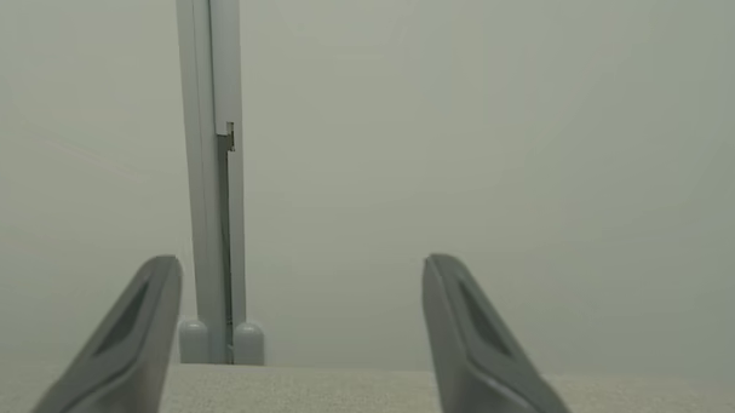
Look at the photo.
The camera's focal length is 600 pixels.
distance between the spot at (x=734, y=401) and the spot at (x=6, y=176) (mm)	747
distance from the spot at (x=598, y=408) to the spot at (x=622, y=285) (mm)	367
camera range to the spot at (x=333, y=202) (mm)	706
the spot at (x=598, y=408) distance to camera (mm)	414
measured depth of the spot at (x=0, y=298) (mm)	716
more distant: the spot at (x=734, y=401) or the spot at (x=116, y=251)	spot at (x=116, y=251)
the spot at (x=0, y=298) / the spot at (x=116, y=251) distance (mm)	174
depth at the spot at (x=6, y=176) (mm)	673
